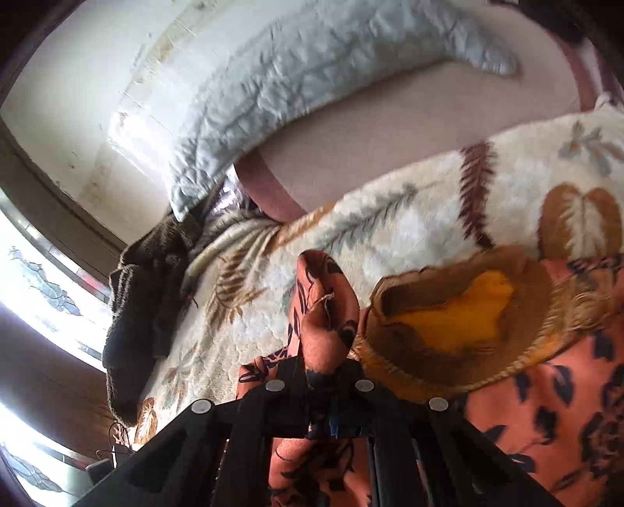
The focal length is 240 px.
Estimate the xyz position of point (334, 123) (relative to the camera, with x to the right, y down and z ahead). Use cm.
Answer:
(2.6, -22.0, 30.0)

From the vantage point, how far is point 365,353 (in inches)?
7.65

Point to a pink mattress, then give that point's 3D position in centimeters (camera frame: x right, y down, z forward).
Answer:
(409, 128), at (13.5, -21.2, 28.3)

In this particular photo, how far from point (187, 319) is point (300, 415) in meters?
0.450

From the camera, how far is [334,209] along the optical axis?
0.360m

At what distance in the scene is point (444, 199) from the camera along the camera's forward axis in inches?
9.27

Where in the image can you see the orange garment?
(327, 308)

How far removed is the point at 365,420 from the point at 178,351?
45.2cm

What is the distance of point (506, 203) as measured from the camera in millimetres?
182

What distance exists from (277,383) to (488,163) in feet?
1.062

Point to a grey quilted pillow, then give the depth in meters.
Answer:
(296, 78), 0.214 meters

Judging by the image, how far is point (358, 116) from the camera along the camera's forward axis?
0.934 ft

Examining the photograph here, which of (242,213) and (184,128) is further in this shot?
(242,213)

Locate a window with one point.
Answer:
(35,280)

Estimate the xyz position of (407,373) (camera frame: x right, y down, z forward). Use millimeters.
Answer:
(70, 76, 164)

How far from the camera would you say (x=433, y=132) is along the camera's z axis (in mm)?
277

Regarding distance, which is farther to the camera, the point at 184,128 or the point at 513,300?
the point at 184,128

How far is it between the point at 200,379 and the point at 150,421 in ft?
0.763

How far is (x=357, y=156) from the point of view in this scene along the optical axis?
13.15 inches

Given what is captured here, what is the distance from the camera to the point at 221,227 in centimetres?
47.8

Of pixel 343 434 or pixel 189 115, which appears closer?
pixel 343 434
